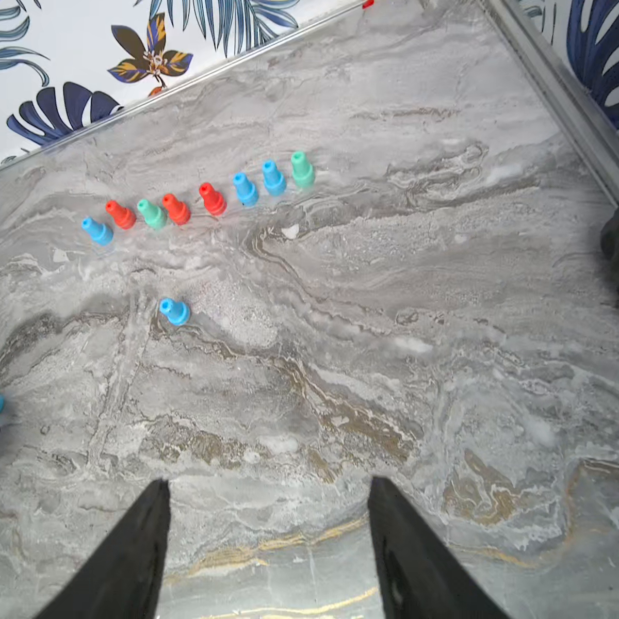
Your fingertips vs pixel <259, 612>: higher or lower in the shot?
higher
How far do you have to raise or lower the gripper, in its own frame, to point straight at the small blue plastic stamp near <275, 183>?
2.0 cm up
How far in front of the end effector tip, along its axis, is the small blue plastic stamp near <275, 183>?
37.5 cm
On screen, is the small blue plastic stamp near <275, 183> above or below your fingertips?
above
